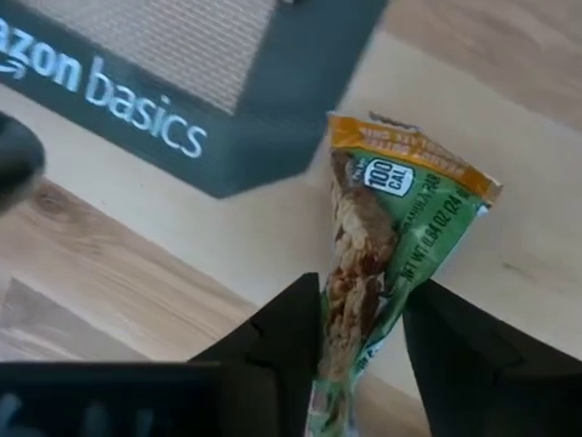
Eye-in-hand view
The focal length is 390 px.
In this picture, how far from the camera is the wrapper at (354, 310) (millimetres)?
91
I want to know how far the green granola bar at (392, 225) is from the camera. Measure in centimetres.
9.1
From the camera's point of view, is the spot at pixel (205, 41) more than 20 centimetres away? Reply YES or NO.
NO.
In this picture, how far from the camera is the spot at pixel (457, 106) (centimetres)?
10.1
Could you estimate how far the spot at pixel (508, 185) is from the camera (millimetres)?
103
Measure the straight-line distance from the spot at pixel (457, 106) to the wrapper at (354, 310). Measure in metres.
0.060
